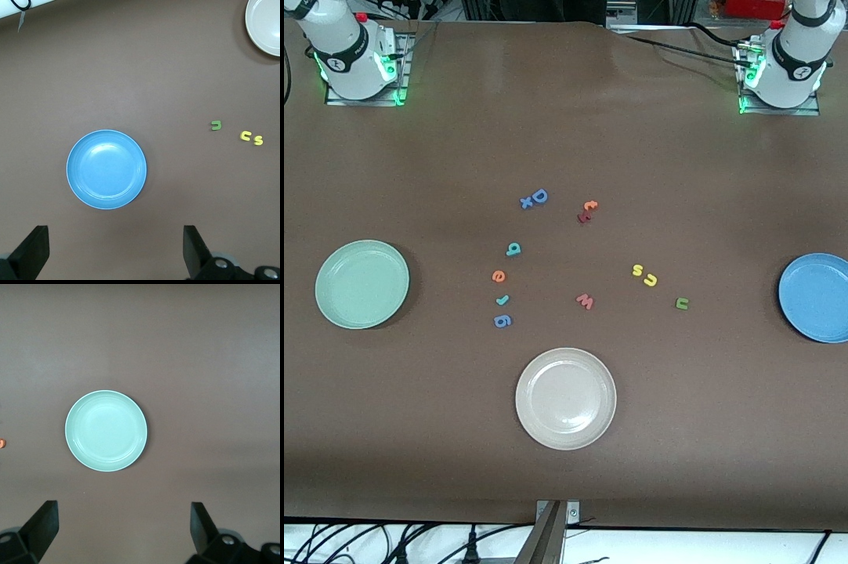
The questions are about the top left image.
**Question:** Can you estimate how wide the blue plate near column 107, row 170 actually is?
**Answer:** 200 mm

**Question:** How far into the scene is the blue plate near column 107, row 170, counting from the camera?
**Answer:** 580 mm

